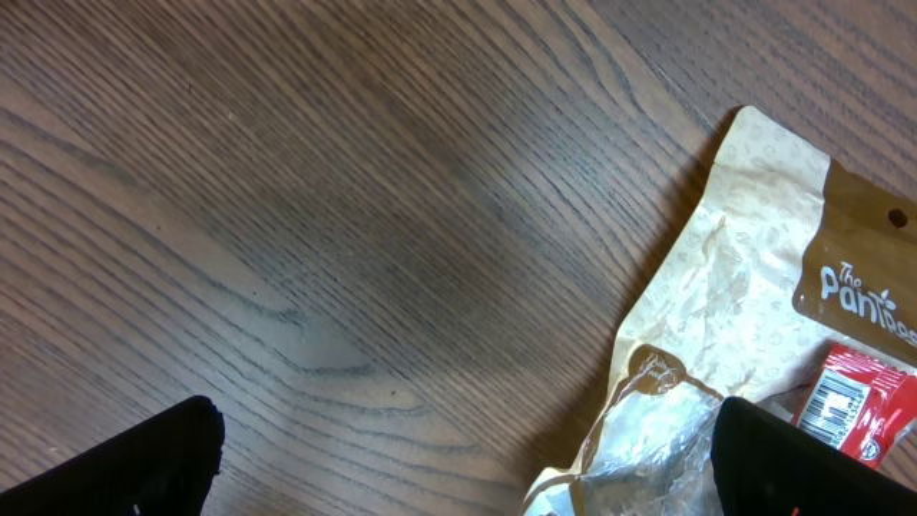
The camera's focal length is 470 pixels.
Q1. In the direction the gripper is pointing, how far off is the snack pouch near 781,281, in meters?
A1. 0.077 m

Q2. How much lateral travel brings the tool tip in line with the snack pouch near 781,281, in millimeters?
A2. right by 118 mm

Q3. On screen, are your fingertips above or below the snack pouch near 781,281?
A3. below

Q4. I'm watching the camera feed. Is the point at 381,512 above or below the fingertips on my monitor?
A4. below

